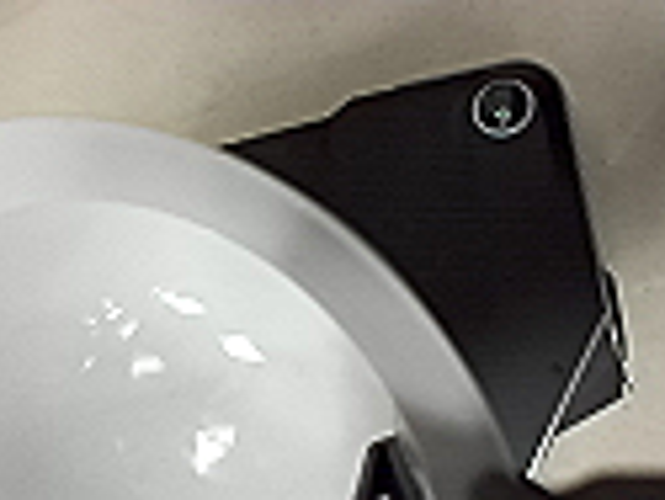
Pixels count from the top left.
Checking: how far is the spot at (x=39, y=204) from my camera right now? Don't use digits. seventeen centimetres
Checking: how far is the spot at (x=545, y=321) from my camera right now? Don't use digits. thirty-eight centimetres
Checking: how far is the spot at (x=630, y=156) from my camera right now? Don't use digits. fifty-one centimetres
Checking: how far is the spot at (x=454, y=444) from my camera right now? Don't use digits. thirteen centimetres
Checking: how far is the spot at (x=476, y=87) from my camera right now? Don't use digits. forty-five centimetres
Checking: how far is the spot at (x=220, y=215) from my camera right now? Don't use digits. fifteen centimetres
From the camera, how far is the spot at (x=465, y=433)? Don't use digits. thirteen centimetres
Roughly how far is the spot at (x=39, y=204) from the spot at (x=476, y=87) in the actual scene? Don't use digits. thirty-nine centimetres
